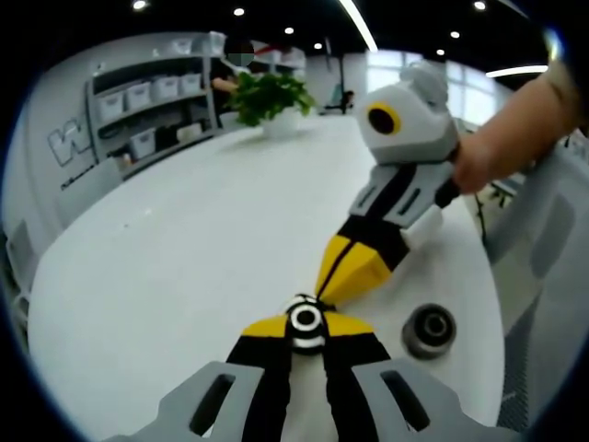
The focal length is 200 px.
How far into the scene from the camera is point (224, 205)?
0.985ft

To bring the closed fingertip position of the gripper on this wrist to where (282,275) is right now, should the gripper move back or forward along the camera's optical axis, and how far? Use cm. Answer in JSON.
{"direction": "forward", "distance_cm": 6.4}

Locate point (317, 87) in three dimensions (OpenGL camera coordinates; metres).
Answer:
(0.409, 3.516, -4.082)

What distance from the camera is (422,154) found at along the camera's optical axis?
11.8cm

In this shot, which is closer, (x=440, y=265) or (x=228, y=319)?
(x=228, y=319)

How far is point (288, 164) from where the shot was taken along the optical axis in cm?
43.8

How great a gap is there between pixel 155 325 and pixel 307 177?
1.101ft

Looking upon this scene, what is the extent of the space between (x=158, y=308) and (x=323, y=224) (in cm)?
21.3

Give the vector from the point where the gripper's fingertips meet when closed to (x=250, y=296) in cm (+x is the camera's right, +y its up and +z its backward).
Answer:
(-4.9, -0.4, -4.6)

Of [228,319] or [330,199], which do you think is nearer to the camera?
[228,319]

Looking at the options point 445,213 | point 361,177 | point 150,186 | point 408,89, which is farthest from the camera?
point 150,186

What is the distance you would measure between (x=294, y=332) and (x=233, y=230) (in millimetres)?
167

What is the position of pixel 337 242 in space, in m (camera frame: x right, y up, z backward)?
(0.026, -0.012, -0.145)

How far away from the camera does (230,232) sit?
9.50 inches

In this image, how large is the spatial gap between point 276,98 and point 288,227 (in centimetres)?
58.9

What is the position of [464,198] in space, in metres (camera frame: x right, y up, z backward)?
(0.306, 0.052, -0.273)

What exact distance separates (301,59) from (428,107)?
4853 millimetres

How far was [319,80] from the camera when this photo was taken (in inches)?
155.77

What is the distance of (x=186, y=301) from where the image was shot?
0.512 feet

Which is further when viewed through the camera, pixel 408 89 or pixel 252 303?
pixel 252 303

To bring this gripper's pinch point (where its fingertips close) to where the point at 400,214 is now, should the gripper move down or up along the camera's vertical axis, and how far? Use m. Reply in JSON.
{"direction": "up", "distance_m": 0.066}

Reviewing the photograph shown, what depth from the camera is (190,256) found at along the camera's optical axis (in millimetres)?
207

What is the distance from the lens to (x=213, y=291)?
0.548ft

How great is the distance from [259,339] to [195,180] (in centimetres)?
46.6

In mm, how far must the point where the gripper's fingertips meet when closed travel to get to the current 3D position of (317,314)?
10

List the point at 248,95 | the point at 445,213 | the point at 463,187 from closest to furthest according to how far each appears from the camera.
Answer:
1. the point at 463,187
2. the point at 445,213
3. the point at 248,95

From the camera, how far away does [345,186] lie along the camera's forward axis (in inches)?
12.70
